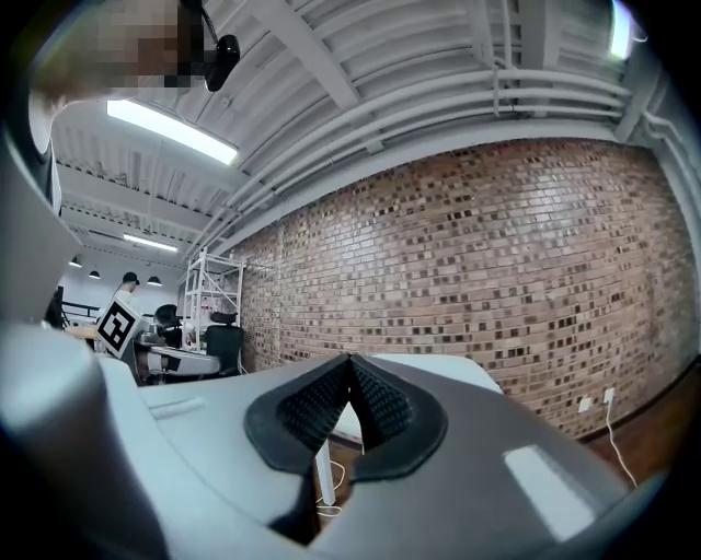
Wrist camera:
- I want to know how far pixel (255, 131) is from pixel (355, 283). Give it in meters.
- approx. 1.91 meters
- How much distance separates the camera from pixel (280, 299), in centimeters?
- approx. 168 centimeters
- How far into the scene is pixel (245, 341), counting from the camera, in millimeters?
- approx. 1933 millimeters
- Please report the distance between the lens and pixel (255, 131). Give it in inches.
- approx. 50 inches
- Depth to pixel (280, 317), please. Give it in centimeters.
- approx. 163 centimeters
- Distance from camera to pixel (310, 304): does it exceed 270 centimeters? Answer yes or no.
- no
